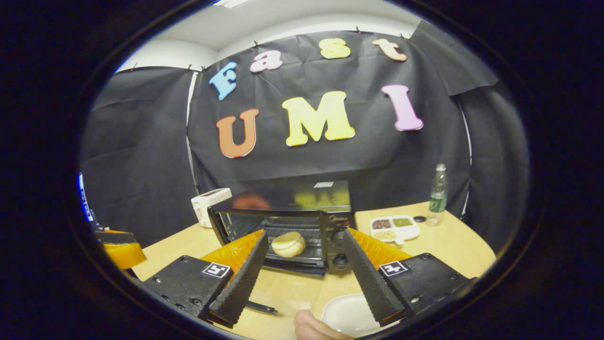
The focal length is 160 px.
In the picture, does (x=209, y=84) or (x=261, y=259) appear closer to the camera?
(x=261, y=259)

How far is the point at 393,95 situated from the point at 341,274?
34.77 inches

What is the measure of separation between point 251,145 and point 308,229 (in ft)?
2.098

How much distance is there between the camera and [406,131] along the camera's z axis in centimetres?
58.5

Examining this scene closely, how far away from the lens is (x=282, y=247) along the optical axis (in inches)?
11.01

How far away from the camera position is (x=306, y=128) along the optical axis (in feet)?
2.530

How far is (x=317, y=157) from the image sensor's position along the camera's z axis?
0.754 meters

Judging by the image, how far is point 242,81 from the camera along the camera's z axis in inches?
32.83

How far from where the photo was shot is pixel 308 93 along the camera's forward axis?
29.96 inches

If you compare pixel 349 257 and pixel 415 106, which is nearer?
pixel 349 257

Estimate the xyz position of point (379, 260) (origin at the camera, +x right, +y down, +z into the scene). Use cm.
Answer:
(5.5, 7.2, 8.1)

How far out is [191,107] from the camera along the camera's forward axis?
89.1 centimetres

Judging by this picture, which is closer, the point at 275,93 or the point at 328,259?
the point at 328,259

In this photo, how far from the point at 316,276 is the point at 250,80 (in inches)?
47.58

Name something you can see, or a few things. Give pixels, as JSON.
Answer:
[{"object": "water bottle", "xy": [438, 194]}]

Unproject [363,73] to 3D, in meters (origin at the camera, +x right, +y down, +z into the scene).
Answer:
(0.354, -0.655, 0.651)

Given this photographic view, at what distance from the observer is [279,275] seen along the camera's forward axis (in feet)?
0.928

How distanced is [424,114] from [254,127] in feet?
3.197
